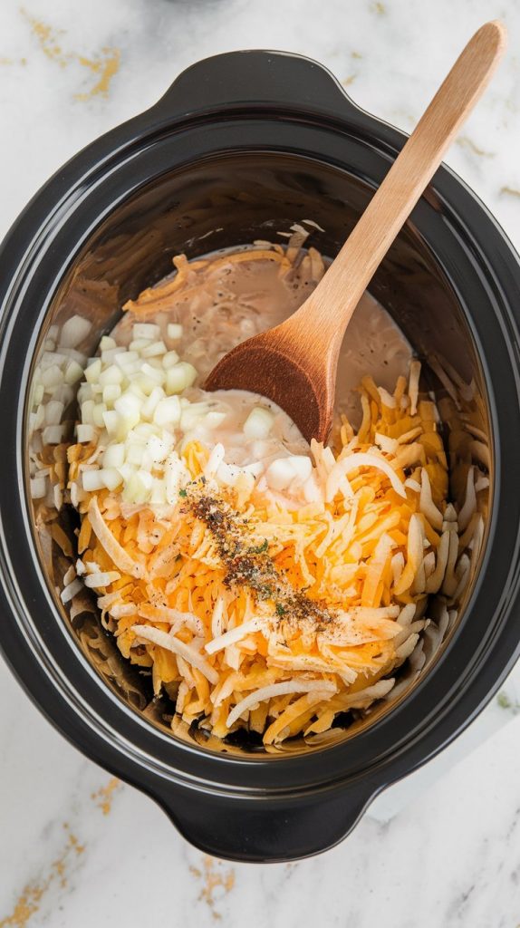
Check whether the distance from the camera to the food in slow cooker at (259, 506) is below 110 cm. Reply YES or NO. YES
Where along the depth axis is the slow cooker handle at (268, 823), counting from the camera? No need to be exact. About 54 cm.
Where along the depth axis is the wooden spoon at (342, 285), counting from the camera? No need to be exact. That's 60 cm.
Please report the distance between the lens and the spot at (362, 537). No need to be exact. 61 cm.
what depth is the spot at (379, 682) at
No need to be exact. That's 60 cm.
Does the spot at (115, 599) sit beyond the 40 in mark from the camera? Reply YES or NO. NO
